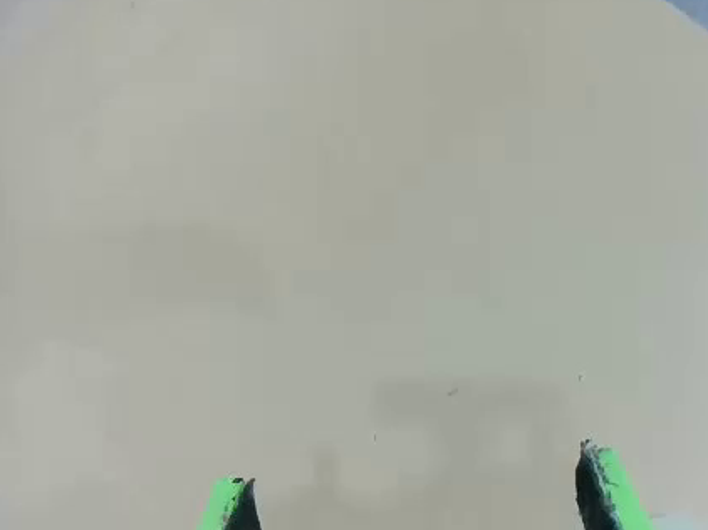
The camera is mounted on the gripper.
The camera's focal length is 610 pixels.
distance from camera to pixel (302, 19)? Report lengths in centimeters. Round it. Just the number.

29

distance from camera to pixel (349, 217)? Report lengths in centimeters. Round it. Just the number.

27

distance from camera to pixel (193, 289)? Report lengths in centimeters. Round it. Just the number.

27

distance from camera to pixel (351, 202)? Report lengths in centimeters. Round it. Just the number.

28

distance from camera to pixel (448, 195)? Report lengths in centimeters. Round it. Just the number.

28

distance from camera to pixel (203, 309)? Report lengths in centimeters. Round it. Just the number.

27

